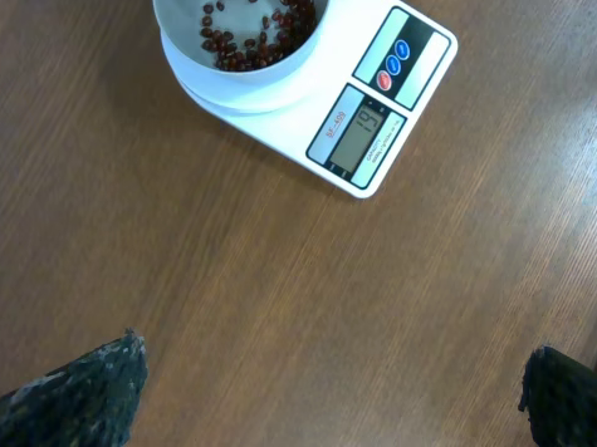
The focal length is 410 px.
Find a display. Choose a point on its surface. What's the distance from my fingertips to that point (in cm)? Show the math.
Where the fingertips would meet: at (337, 365), depth ≈ 9.5 cm
Display: at (361, 132), depth ≈ 32.2 cm
Forward = object depth − fingertip depth = 32.2 − 9.5 = 22.7 cm
Right of the fingertips ≈ 1.7 cm
Down from the fingertips ≈ -10.4 cm
Total distance = √(forward² + right² + down²) = √(22.7² + 1.7² + (-10.4)²) = 25.0 cm
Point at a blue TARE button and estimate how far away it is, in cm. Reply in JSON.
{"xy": [404, 49], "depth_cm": 32.5}
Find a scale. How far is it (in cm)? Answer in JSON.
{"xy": [333, 114], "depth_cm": 32.1}
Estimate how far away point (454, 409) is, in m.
0.320
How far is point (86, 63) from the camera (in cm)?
36.1
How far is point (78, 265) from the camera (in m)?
0.347
